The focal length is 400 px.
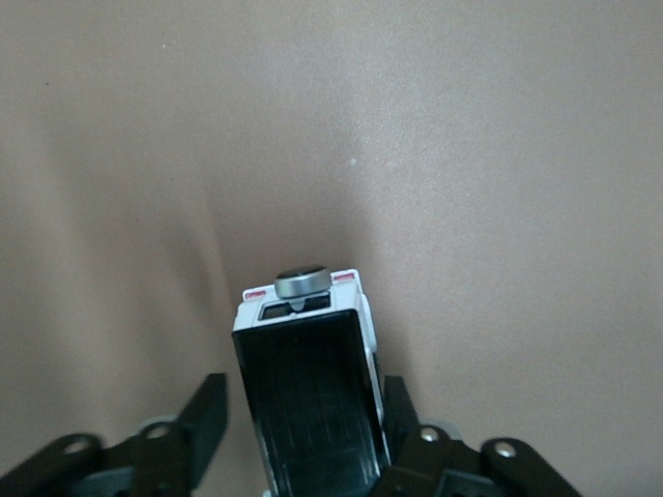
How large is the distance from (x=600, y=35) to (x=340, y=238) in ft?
0.46

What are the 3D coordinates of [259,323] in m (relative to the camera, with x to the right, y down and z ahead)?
(-0.026, 0.025, 0.138)

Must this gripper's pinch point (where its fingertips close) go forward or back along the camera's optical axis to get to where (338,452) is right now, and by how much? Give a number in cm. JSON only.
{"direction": "back", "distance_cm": 2.3}

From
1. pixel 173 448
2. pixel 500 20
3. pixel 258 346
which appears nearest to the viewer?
pixel 173 448

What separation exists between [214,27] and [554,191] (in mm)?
164

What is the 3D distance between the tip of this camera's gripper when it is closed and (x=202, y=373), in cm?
5.6

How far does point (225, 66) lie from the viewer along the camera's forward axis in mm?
172

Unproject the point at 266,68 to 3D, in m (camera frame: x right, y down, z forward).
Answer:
(-0.029, -0.078, 0.172)

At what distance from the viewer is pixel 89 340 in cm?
18.5

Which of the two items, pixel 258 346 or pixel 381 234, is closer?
pixel 258 346

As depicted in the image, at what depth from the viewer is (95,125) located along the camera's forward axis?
174 millimetres

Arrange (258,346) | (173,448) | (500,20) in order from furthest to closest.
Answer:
(500,20) → (258,346) → (173,448)

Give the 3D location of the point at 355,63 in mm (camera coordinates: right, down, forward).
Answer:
(9, -80, 171)

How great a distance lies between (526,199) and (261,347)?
0.427 ft

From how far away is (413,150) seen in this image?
175 millimetres

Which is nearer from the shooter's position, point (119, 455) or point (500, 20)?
point (119, 455)

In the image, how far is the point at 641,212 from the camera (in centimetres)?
17.8

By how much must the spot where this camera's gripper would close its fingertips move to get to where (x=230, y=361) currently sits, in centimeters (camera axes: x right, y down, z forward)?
(-3.7, -0.8, 2.2)

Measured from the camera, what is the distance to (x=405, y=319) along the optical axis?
18.3 cm

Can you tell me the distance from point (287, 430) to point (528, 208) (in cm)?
13.7

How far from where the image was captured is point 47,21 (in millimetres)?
170

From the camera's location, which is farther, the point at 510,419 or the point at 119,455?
the point at 510,419

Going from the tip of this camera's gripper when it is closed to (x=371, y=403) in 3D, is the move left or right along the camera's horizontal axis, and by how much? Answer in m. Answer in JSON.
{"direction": "right", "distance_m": 0.024}

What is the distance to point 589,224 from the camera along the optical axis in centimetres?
17.8

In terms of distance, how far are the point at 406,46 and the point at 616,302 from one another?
0.15 metres

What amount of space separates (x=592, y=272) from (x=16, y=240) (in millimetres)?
262

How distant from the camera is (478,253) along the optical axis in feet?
0.59
